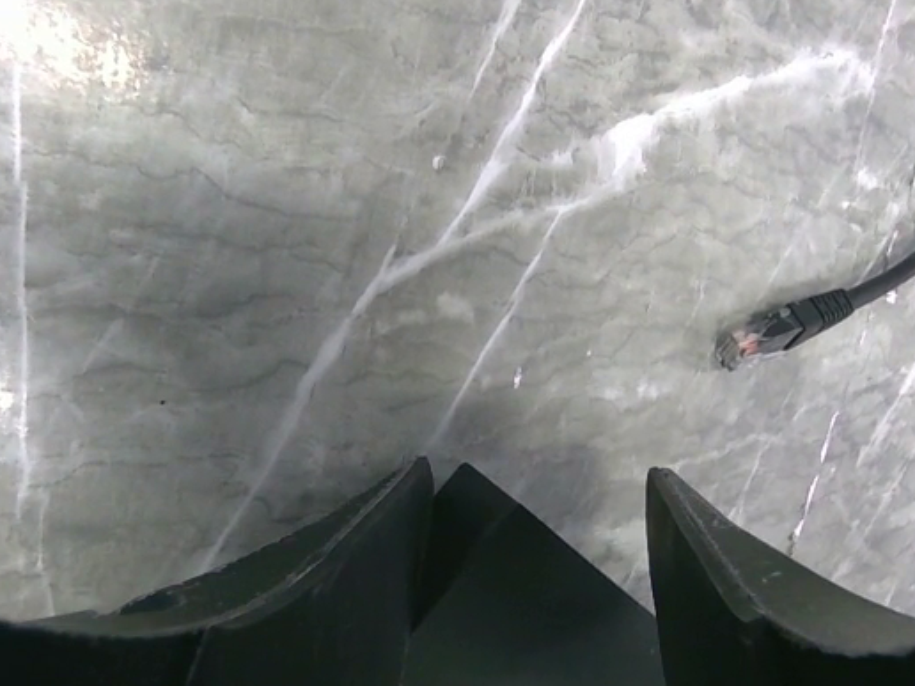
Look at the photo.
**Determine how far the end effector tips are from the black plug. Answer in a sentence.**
I estimate 8.4 cm.

